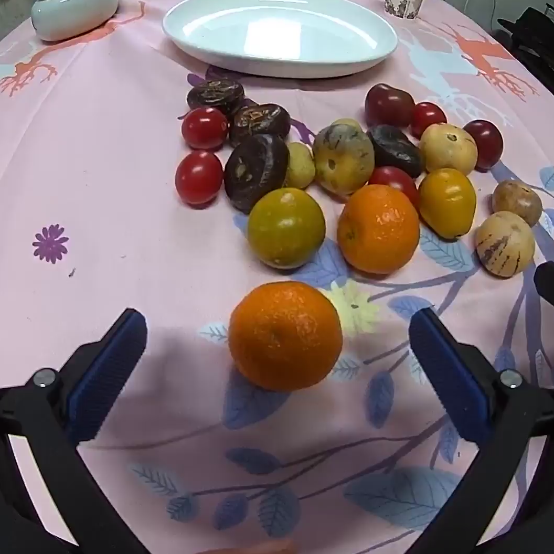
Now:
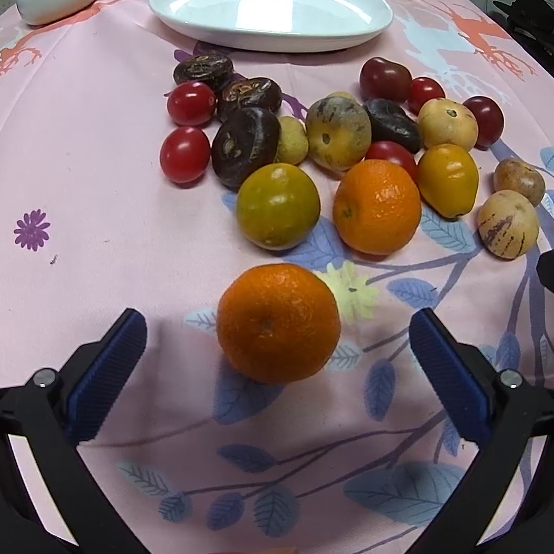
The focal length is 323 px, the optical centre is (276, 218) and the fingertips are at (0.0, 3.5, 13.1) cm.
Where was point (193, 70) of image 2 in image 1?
[206, 95]
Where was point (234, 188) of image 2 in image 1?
[245, 210]
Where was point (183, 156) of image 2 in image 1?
[197, 178]
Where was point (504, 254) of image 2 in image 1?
[500, 272]
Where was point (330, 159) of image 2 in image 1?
[335, 184]
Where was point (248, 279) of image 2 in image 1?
[258, 295]
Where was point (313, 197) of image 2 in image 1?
[319, 220]
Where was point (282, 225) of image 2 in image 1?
[290, 246]
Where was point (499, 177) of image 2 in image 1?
[497, 198]
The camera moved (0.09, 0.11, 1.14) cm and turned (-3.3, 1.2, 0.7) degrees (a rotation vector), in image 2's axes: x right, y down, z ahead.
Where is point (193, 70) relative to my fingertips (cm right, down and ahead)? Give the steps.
Match in image 1: (206, 95)
Lens distortion: too large to triangulate
Depth by eye ≈ 19.6 cm
Right of the camera ≈ -5.5 cm
Down from the camera ≈ -9.9 cm
From the fingertips = (right, down, depth) - fingertips = (-5.5, -9.9, 19.6) - (0.0, 3.5, 13.1) = (-5.5, -13.4, 6.5) cm
Between the fingers? no
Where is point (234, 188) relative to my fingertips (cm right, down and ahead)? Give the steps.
Match in image 1: (245, 210)
Lens distortion: small
With the camera's turn undone = (245, 210) rotated by (3.3, -1.2, -0.7) degrees = (238, 192)
Parallax in x = 238 - 234 = 4 px, too small to triangulate
Depth by eye ≈ 16.7 cm
Right of the camera = (x - centre x) * depth / focal length = (234 - 276) * 16.7 / 323 = -2.2 cm
Down from the camera = (y - centre y) * depth / focal length = (188 - 218) * 16.7 / 323 = -1.6 cm
From the fingertips = (right, down, depth) - fingertips = (-2.2, -1.6, 16.7) - (0.0, 3.5, 13.1) = (-2.2, -5.1, 3.6) cm
Between the fingers? no
